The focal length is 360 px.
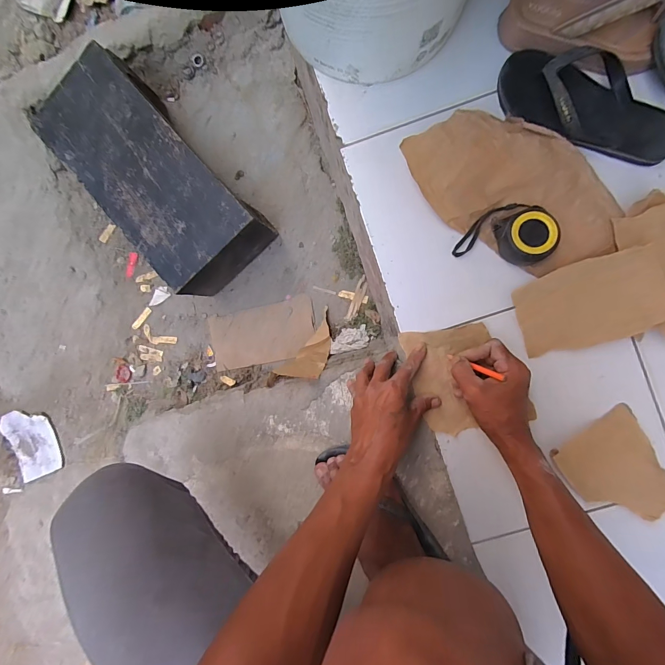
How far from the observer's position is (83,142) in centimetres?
62.4

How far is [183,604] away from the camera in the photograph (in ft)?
1.245

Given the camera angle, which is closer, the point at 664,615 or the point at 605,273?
the point at 664,615

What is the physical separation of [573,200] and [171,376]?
31.41 inches

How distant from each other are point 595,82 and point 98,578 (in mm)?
857

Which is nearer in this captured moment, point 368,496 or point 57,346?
point 368,496

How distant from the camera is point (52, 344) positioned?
31.67 inches

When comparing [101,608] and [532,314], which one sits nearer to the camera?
[101,608]

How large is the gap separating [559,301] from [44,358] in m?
1.023

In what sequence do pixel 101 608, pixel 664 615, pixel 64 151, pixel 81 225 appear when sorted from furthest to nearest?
pixel 81 225
pixel 64 151
pixel 101 608
pixel 664 615

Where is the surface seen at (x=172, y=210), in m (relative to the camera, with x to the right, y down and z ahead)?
(-0.273, -0.208, 0.606)

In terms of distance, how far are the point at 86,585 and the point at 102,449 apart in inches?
19.04

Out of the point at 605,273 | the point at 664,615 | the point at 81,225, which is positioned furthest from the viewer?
the point at 81,225

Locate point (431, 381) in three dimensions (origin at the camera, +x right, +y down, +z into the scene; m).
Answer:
(0.143, 0.071, 0.515)

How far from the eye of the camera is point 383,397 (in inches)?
17.82

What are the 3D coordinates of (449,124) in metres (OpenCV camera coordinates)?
(0.154, -0.275, 0.470)

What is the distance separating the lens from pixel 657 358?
1.595ft

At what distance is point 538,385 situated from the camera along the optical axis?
501mm

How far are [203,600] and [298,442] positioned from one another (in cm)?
25.5

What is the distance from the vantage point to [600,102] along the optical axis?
18.76 inches

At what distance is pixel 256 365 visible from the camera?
743 millimetres

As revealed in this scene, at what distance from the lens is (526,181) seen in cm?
48.3

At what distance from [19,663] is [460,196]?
4.522 ft
